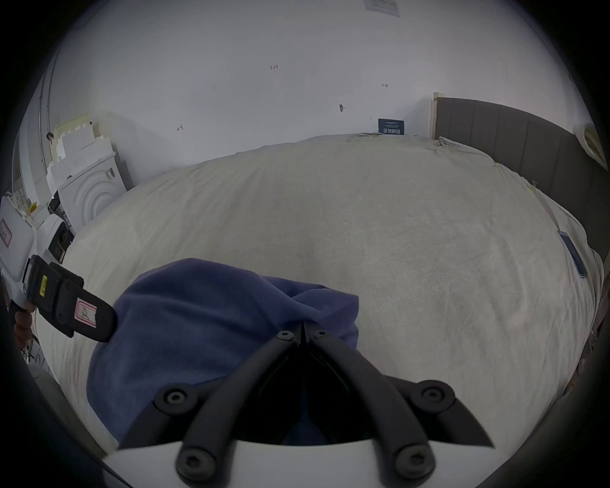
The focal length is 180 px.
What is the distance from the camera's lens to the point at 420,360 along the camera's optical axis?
9.7cm

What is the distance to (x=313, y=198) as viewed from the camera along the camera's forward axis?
283 millimetres

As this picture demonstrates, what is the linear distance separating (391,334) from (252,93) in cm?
112.7

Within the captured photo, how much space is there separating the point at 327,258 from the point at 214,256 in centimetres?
13.4

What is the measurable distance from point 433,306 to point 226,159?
35.09 inches

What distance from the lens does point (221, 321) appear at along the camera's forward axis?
130 millimetres

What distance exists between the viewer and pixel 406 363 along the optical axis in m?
0.098

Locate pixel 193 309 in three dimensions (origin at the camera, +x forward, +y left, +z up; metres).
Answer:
(0.133, 0.098, -0.057)

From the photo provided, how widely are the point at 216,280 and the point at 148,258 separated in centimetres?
18.9

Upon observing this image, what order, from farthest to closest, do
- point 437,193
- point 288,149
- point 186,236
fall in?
point 288,149 → point 437,193 → point 186,236

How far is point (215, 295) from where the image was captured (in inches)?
5.32

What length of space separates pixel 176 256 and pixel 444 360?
0.314 m

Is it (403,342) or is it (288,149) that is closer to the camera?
(403,342)

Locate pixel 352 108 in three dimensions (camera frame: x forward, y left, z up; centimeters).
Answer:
(79.9, -26.0, 75.5)

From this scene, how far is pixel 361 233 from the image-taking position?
20.7cm

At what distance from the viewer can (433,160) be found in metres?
0.417

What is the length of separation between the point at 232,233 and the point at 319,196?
147mm

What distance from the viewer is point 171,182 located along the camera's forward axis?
570 mm

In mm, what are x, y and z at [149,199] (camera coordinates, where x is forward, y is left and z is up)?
(450, 531, 153)

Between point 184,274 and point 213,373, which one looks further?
point 184,274

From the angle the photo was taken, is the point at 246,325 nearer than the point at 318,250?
Yes

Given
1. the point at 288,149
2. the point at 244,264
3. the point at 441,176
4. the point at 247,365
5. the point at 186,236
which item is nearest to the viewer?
the point at 247,365

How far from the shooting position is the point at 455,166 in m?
0.380
